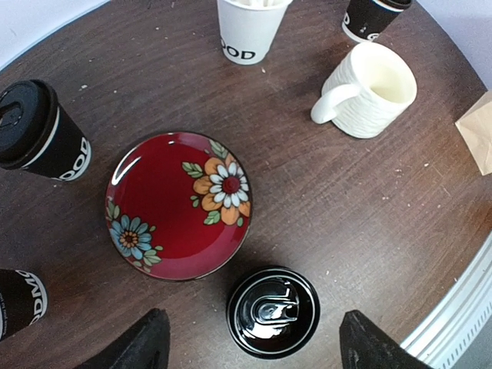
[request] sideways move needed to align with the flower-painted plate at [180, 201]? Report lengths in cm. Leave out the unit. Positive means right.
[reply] -8.0
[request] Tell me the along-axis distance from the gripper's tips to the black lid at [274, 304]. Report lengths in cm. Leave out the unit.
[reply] 10.5
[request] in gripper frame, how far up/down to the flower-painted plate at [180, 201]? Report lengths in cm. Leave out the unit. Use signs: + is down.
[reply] 3.3
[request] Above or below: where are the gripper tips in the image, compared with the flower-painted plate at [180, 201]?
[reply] below
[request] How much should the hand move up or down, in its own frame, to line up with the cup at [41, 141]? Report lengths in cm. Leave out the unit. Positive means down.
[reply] -5.7
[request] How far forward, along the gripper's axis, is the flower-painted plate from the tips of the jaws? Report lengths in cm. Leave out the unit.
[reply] 17.5
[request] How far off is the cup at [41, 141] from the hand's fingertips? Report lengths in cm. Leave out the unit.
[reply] 21.6
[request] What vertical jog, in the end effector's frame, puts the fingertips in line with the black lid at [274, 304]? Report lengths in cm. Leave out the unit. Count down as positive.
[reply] 10.8
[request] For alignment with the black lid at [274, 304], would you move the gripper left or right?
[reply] right
